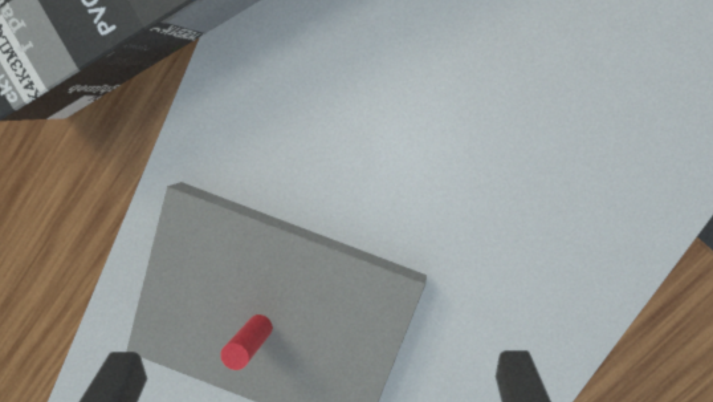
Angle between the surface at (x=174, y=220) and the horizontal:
0 deg
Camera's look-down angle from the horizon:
76 deg
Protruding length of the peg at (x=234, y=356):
3 cm
